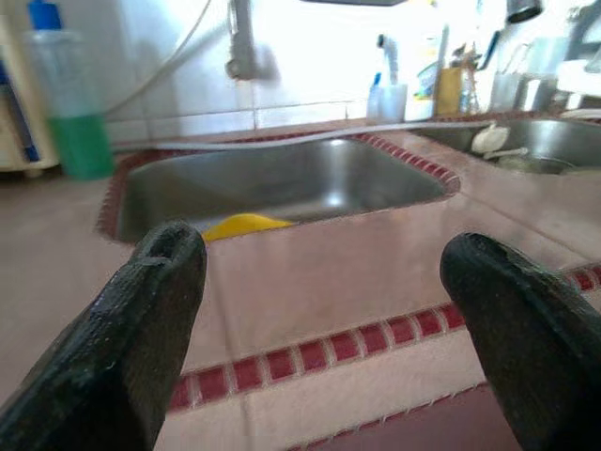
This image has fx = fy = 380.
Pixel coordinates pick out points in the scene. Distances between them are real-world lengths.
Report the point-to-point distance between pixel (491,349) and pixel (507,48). around 948 millimeters
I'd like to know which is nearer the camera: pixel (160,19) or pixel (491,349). pixel (491,349)
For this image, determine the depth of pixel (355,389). around 232 millimeters
